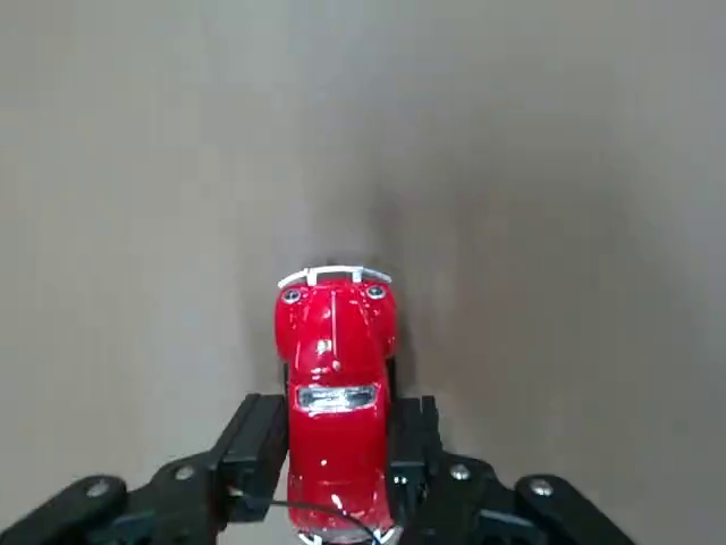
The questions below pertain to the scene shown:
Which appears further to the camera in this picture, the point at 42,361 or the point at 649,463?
the point at 42,361

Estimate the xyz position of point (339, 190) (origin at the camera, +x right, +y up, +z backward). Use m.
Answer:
(-0.011, 0.037, -0.187)

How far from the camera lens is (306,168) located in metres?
0.187

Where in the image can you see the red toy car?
[337, 397]

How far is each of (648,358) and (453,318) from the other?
81 millimetres

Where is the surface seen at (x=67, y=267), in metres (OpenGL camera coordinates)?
(-0.137, 0.005, -0.199)

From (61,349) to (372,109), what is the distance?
0.178 m

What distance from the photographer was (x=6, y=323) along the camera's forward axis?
0.665 feet

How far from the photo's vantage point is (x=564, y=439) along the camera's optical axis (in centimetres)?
18.2

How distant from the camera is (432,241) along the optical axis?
18.4 cm

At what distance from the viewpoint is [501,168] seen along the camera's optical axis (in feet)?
0.593

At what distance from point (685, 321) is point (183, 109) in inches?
8.98

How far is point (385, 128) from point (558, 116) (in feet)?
0.233

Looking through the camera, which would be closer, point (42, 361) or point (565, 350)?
point (565, 350)

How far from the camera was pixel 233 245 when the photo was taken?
0.191 metres

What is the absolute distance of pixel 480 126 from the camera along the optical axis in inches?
7.12

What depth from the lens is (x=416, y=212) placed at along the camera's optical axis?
18.4 cm
